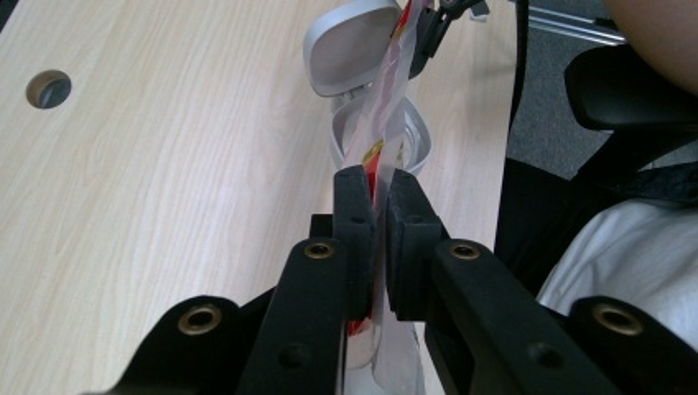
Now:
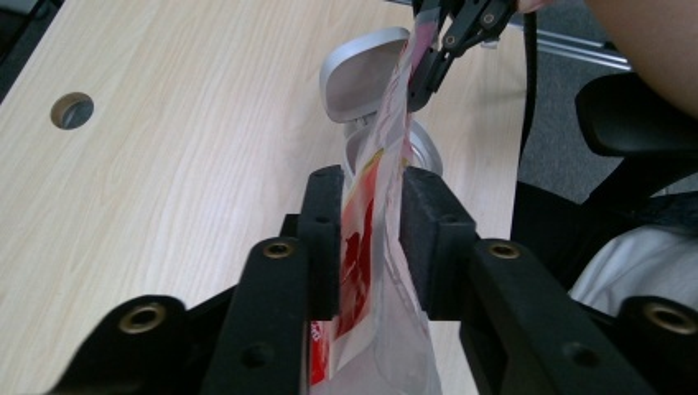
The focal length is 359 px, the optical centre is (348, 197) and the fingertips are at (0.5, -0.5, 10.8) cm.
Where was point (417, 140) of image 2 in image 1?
[405, 116]
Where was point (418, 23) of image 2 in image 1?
out of view
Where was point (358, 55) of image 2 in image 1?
[342, 24]
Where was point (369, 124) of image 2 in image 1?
[357, 98]
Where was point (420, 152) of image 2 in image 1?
[409, 128]
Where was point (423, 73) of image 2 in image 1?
[420, 35]
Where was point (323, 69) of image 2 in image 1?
[307, 40]
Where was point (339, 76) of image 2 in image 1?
[324, 48]
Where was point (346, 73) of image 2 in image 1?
[331, 44]
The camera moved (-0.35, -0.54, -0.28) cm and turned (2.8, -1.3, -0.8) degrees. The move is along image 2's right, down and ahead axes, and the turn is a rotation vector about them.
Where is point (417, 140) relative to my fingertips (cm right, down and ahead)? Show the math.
Same point in image 1: (405, 116)
Lens distortion: small
Corrected for the turn = (405, 116) rotated by (-2.8, 1.3, 0.8) degrees = (414, 135)
Disparity in y = 135 − 140 = -5 px, too small to triangulate
Estimated depth ≈ 30.5 cm
Right of the camera = (x − centre x) × depth / focal length = (417 − 348) × 30.5 / 359 = 5.9 cm
Down from the camera = (y − centre y) × depth / focal length = (140 − 197) × 30.5 / 359 = -4.8 cm
Offset = (right, down, depth) − fingertips = (5.9, -4.8, 30.5) − (0.5, -0.5, 10.8) = (5.4, -4.3, 19.7) cm
Would closing now pinch that exact spot? no
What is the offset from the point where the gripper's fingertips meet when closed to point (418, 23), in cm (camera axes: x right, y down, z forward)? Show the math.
Same point in image 1: out of view, so can't triangulate
Estimated depth ≈ 21.6 cm
Right of the camera = (x − centre x) × depth / focal length = (418 − 348) × 21.6 / 359 = 4.2 cm
Down from the camera = (y − centre y) × depth / focal length = (23 − 197) × 21.6 / 359 = -10.5 cm
Offset = (right, down, depth) − fingertips = (4.2, -10.5, 21.6) − (0.5, -0.5, 10.8) = (3.7, -10.0, 10.8) cm
Would closing now pinch that exact spot? no
